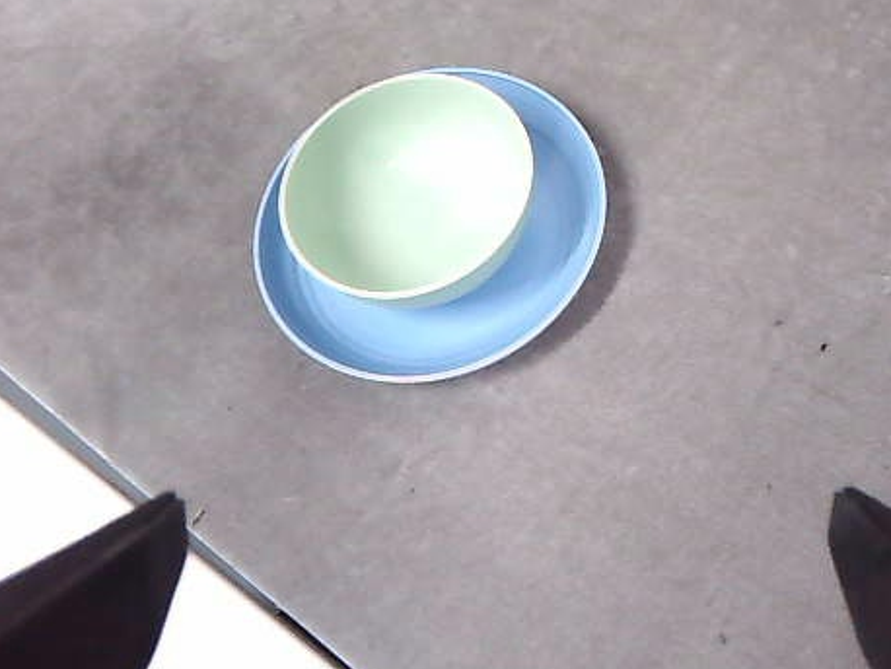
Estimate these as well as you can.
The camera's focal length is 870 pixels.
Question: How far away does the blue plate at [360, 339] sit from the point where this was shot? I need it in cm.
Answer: 47.7

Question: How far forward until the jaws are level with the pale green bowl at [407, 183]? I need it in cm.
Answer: 39.5

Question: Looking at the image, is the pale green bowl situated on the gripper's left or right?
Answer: left

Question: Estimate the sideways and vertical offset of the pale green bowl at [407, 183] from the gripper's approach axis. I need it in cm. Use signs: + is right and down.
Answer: [-5.8, 4.4]

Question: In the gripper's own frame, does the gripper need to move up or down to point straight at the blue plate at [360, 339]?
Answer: down

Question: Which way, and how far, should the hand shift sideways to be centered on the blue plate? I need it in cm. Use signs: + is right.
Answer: -8.0

